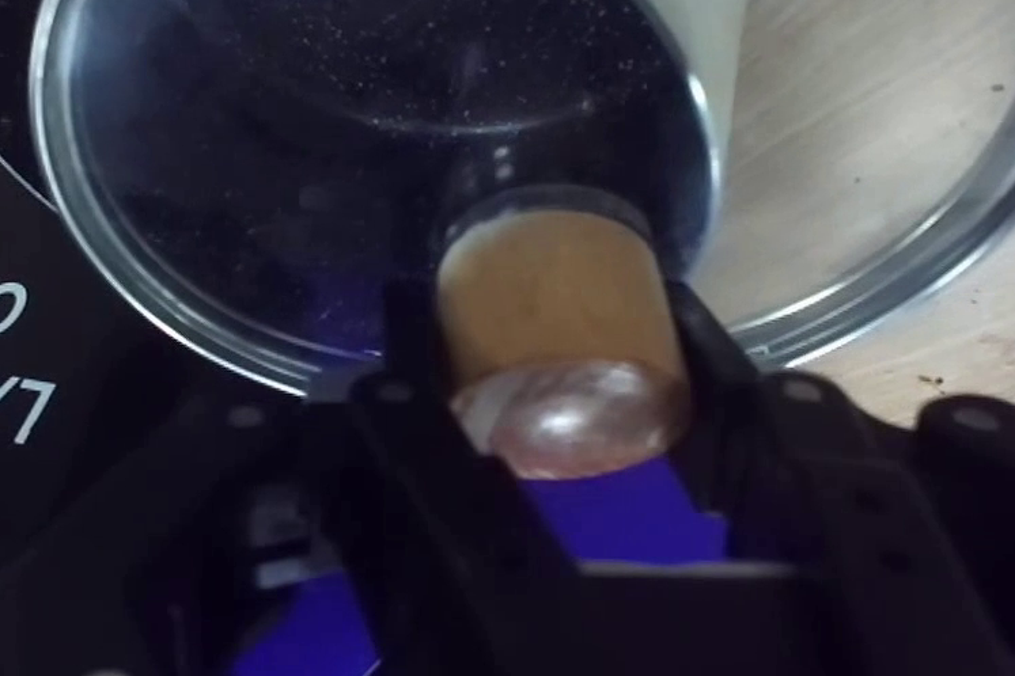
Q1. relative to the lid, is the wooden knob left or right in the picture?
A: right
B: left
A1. B

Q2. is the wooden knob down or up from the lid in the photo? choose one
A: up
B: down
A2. B

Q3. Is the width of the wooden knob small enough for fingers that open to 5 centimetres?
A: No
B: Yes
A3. B

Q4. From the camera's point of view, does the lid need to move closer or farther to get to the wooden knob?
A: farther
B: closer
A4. B

